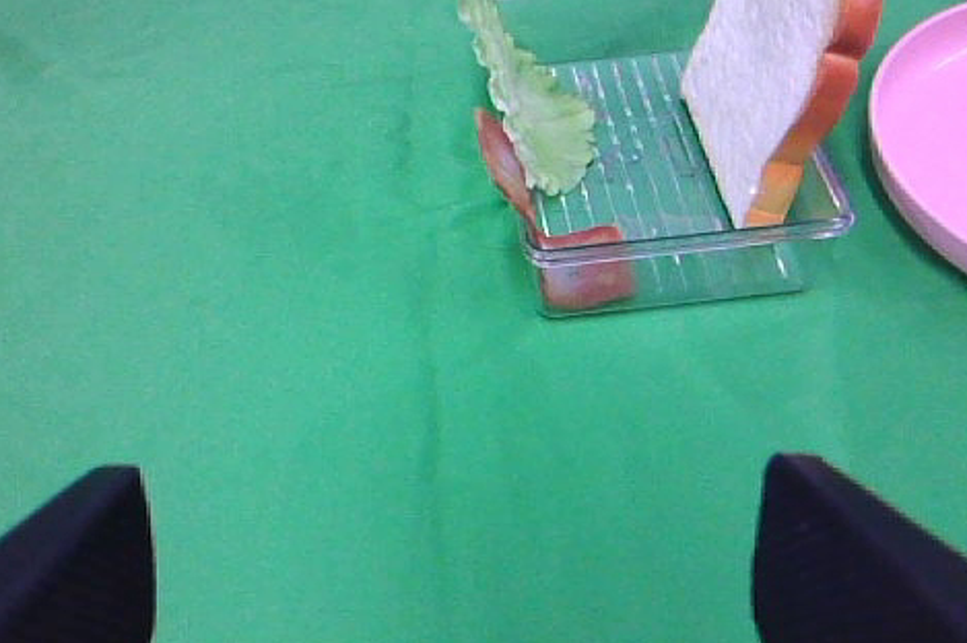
In a Ken Burns effect going from the pale green lettuce leaf at pixel (547, 118) to the bread at pixel (780, 46), does the view drift left or right?
Answer:
right
If the arms must not cross, with one working from the image's left and the other from its right, which object goes to the right arm, the bread at pixel (780, 46) or the pale green lettuce leaf at pixel (547, 118)?
Answer:
the bread
